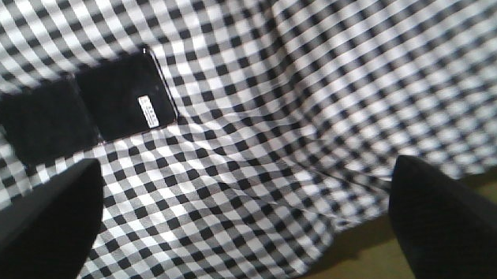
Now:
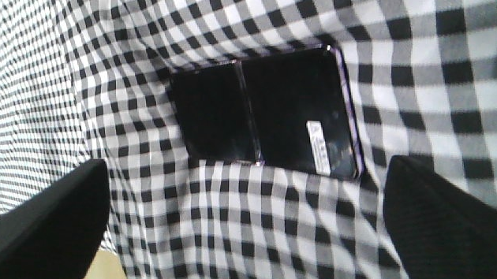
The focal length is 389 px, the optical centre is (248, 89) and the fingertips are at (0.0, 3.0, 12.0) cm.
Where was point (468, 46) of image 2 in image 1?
[216, 36]
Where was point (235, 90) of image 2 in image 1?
[70, 97]
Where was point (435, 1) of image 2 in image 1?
[198, 19]
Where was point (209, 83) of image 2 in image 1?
[42, 98]
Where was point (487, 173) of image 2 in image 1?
[234, 90]
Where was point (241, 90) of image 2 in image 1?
[77, 94]
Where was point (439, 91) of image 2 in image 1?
[208, 58]
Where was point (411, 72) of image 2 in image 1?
[195, 53]
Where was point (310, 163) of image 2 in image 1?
[143, 124]
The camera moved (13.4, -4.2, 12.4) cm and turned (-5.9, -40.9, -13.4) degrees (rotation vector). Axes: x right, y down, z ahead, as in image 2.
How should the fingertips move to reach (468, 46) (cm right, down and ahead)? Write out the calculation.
Same point in image 1: (216, 36)
Lens distortion: small
Without the rotation = (216, 36) rotated by (5.9, 40.9, 13.4) degrees = (558, 6)
Shift in x = 558 − 468 = 90 px
Pixels from centre = 558 − 248 = 310 px
Depth = (focal length × move right − pixels from centre × move ahead) ÷ shift = (389 × 13.4 − 310 × 12.4) ÷ 90 = (5212.6 − 3844) ÷ 90 = 1368.6 ÷ 90 = 15.2 cm
Right of the camera = (x − centre x) × depth ÷ focal length = (468 − 248) × 15.2 ÷ 389 = 8.6 cm
Down from the camera = (y − centre y) × depth ÷ focal length = (46 − 89) × 15.2 ÷ 389 = -1.7 cm
From the fingertips = (right, down, depth) − fingertips = (8.6, -1.7, 15.2) − (0.0, 3.0, 12.0) = (8.6, -4.7, 3.2) cm
Would the fingertips close on that exact spot? no
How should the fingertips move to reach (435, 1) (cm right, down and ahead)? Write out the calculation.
Same point in image 1: (198, 19)
Lens distortion: small
Without the rotation = (198, 19) rotated by (5.9, 40.9, 13.4) degrees = (537, -18)
Shift in x = 537 − 435 = 102 px
Pixels from centre = 537 − 248 = 289 px
Depth = (focal length × move right − pixels from centre × move ahead) ÷ shift = (389 × 13.4 − 289 × 12.4) ÷ 102 = (5212.6 − 3583.6) ÷ 102 = 1629 ÷ 102 = 16.0 cm
Right of the camera = (x − centre x) × depth ÷ focal length = (435 − 248) × 16.0 ÷ 389 = 7.7 cm
Down from the camera = (y − centre y) × depth ÷ focal length = (1 − 89) × 16.0 ÷ 389 = -3.6 cm
From the fingertips = (right, down, depth) − fingertips = (7.7, -3.6, 16.0) − (0.0, 3.0, 12.0) = (7.7, -6.6, 4.0) cm
Would the fingertips close on that exact spot? no
